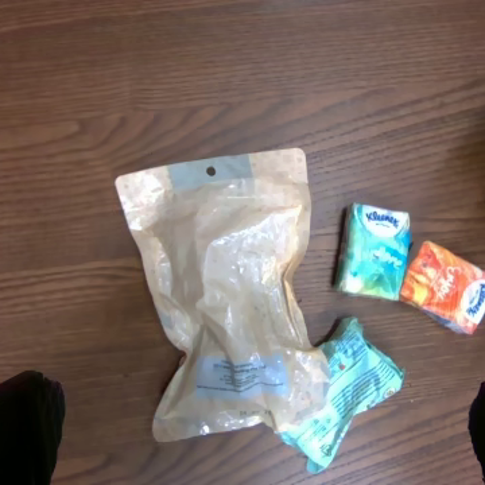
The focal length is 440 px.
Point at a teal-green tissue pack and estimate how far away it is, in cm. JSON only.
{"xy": [373, 249], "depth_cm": 36.0}
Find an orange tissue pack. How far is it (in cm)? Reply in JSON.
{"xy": [450, 286], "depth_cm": 36.6}
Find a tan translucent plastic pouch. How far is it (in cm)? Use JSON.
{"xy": [228, 290], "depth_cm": 33.2}
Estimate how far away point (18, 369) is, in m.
0.363
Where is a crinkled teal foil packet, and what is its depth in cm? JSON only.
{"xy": [349, 391], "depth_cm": 35.4}
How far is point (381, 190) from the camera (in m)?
0.392
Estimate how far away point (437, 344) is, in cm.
39.0
